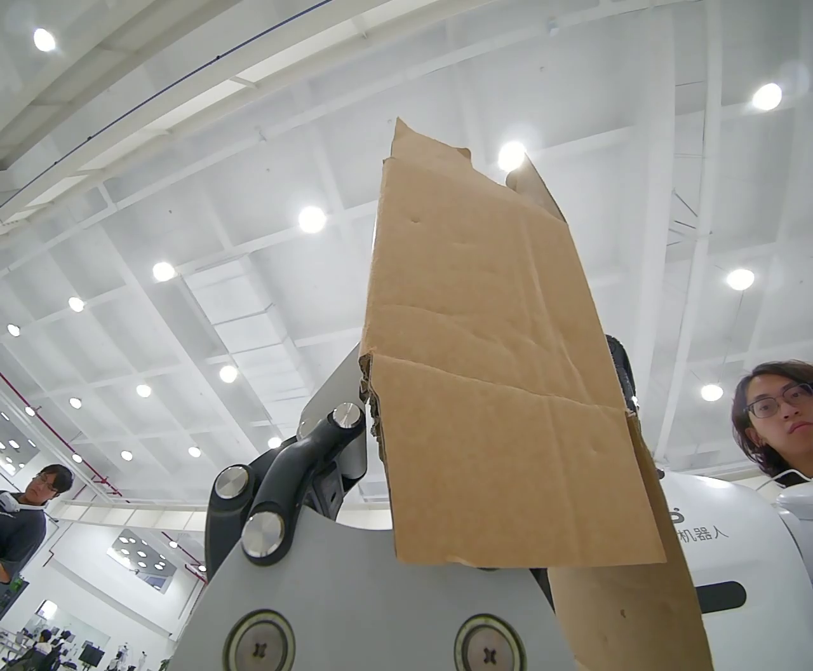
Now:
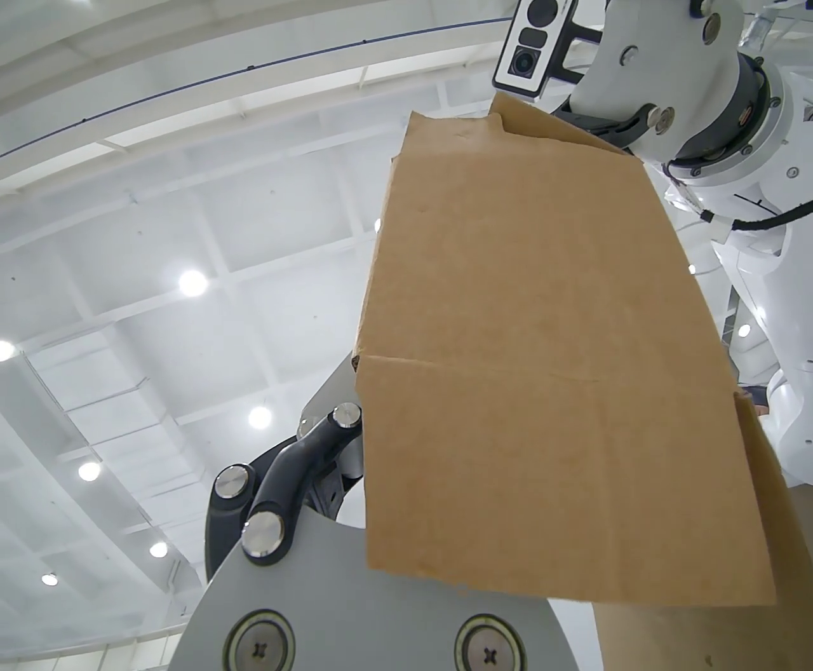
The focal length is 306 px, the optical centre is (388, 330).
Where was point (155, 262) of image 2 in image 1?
[281, 198]
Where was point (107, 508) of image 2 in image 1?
[240, 404]
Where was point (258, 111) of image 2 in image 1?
[378, 32]
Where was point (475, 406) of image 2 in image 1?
moved
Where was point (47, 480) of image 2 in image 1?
[198, 376]
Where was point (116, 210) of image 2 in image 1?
[248, 148]
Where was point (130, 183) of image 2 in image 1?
[259, 120]
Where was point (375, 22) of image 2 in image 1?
out of view
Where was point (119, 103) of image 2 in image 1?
[247, 35]
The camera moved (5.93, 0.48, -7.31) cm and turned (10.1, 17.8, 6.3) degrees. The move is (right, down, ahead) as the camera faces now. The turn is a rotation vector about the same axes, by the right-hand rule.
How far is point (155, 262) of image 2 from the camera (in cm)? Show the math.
Same point in image 1: (281, 198)
Lens distortion: small
With the camera's turn undone = (281, 198) rotated by (-10.1, -17.8, -6.3) degrees = (154, 260)
Disparity in y = 260 - 262 = -2 px, too small to triangulate
Depth by eye: about 284.2 cm
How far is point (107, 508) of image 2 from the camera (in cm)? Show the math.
Same point in image 1: (240, 404)
Lens distortion: too large to triangulate
Depth by eye: about 357.9 cm
